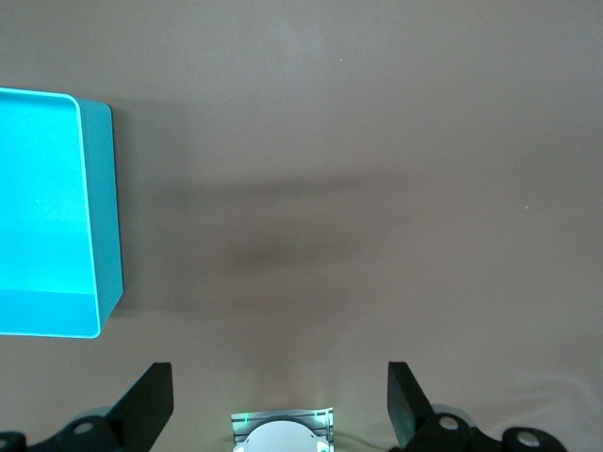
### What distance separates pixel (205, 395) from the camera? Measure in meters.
approximately 0.679 m

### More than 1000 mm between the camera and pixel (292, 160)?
no

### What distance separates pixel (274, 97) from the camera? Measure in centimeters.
approximately 51.0 cm

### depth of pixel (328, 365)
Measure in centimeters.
approximately 66.9 cm

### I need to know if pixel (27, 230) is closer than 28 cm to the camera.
no

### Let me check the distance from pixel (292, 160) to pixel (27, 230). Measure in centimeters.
approximately 41.9 cm

